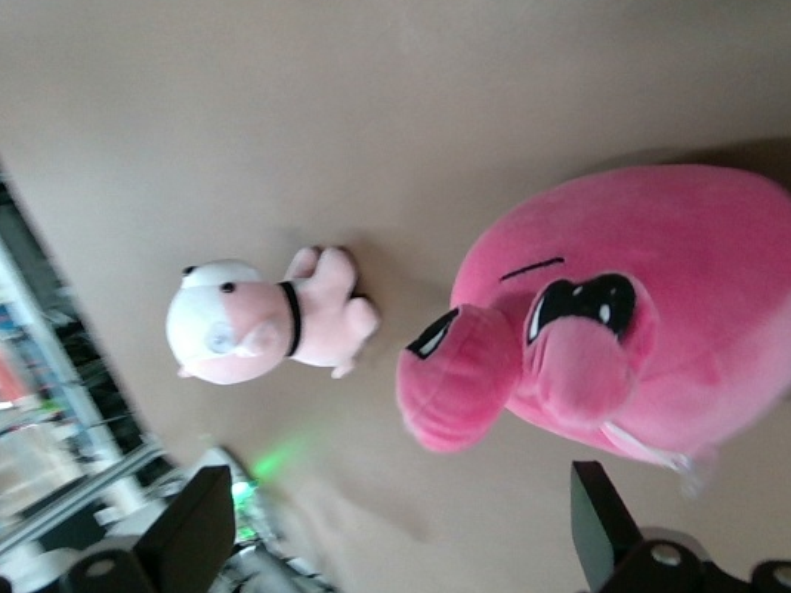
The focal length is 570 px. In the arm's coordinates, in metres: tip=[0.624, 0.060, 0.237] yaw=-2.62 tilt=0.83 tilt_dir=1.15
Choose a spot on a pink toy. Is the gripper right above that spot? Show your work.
Pink toy: at (235, 324)
Where the gripper would land: (540, 346)
Offset right in the image ≈ -0.300 m
Offset up in the image ≈ -0.162 m (as if seen from straight overhead; perspective puts the point's pixel above the landing spot)
Image right, in the arm's axes = (cos(yaw), sin(yaw)) = (cos(-2.62), sin(-2.62)) = (-0.867, -0.498)
Image up, in the arm's axes = (-sin(yaw), cos(yaw)) = (0.498, -0.867)
Move = offset right × image right + offset up × image up = -0.300 × (-0.867, -0.498) + (-0.162) × (0.498, -0.867) = (0.179, 0.290) m
Goal = tip + move = (0.624, 0.060) + (0.179, 0.290) = (0.803, 0.350) m
Length of the move = √(0.179² + 0.290²) = 0.341 m
Lined up (within 0.02 m)? 0.341 ≥ 0.02, so no
